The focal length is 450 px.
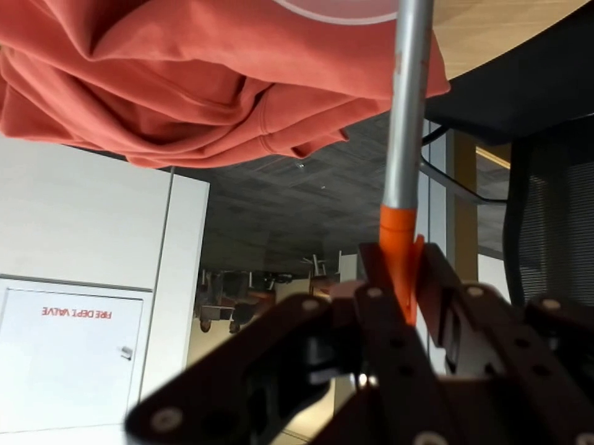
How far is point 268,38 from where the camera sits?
31.0 centimetres

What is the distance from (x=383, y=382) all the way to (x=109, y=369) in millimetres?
2737

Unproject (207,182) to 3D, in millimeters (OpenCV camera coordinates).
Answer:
(-612, -279, 3142)

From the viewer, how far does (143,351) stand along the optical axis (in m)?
2.62

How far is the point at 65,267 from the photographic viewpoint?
7.905ft

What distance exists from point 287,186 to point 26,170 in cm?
158.0

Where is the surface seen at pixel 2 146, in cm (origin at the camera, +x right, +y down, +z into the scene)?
(-144.5, -37.3, 228.9)

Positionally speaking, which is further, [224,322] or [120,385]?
[224,322]

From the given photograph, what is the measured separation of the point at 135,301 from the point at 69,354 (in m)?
0.42

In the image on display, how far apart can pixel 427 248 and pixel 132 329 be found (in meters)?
2.71

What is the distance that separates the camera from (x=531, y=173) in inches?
45.33

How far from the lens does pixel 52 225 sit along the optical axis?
2.39 metres

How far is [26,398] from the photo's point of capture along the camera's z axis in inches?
88.33

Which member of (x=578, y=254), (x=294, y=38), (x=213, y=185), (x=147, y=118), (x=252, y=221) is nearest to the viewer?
(x=294, y=38)

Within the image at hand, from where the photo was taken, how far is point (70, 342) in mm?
2388

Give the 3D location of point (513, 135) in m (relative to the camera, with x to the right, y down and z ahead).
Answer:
(0.563, -0.228, 1.162)

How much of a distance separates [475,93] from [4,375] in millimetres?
2369

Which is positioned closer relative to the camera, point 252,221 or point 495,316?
point 495,316

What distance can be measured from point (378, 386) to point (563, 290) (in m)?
1.20

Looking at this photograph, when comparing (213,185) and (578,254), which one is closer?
(578,254)

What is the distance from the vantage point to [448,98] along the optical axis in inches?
39.08

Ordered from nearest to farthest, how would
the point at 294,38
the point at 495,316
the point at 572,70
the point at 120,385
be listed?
the point at 495,316 < the point at 294,38 < the point at 572,70 < the point at 120,385

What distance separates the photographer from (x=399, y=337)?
0.325ft
